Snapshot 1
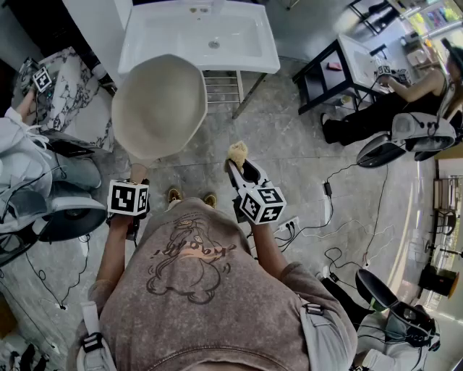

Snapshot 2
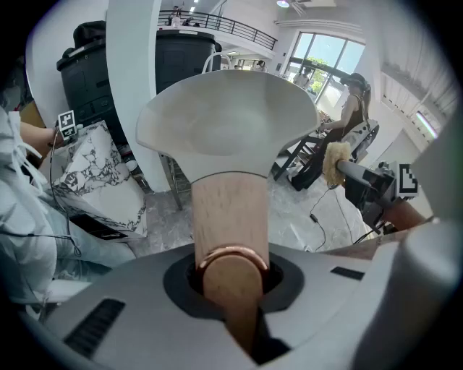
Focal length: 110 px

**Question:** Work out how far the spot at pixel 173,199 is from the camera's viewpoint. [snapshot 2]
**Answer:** 104.1cm

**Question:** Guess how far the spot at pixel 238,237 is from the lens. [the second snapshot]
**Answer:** 6.1cm

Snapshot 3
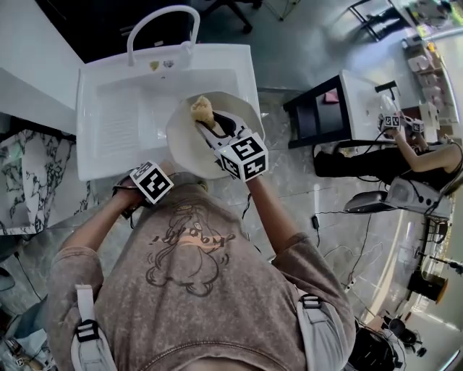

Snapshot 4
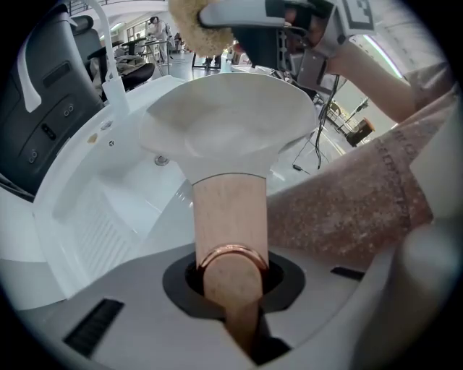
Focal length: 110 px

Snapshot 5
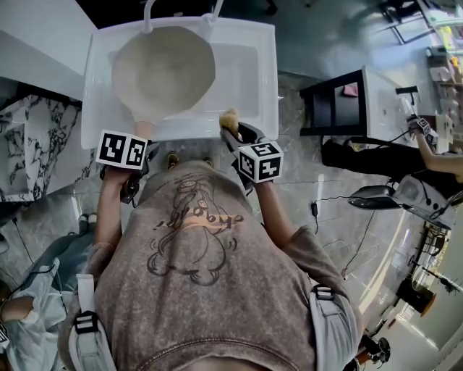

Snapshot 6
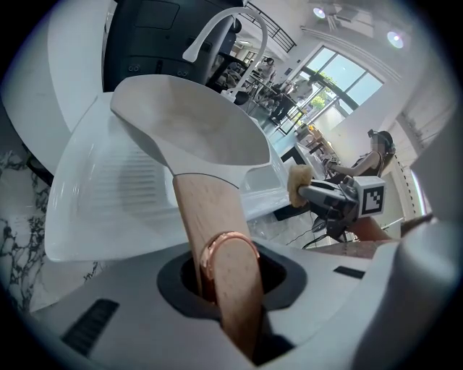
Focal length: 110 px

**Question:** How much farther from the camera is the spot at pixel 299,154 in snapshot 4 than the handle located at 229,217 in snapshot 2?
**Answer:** 150.0cm

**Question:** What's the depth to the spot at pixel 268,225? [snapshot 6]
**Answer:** 133.8cm

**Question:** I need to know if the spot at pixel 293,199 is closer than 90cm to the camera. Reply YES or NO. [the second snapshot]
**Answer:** NO

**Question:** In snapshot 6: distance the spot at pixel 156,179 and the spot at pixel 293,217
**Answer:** 201.4cm

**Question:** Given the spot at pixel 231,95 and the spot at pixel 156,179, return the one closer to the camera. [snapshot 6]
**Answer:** The spot at pixel 156,179

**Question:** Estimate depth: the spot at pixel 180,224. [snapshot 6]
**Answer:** 18.5cm

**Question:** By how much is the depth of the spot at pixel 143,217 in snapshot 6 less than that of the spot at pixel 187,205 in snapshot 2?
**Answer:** 88.2cm

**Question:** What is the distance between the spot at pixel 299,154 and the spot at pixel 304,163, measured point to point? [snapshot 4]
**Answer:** 17.8cm

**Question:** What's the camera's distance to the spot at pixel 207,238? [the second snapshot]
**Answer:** 6.2cm

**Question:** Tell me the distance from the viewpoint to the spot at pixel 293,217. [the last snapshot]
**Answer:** 169.3cm

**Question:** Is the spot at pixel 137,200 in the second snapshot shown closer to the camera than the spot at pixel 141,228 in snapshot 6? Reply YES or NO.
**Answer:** NO

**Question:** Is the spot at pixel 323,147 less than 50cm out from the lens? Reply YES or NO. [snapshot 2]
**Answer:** NO

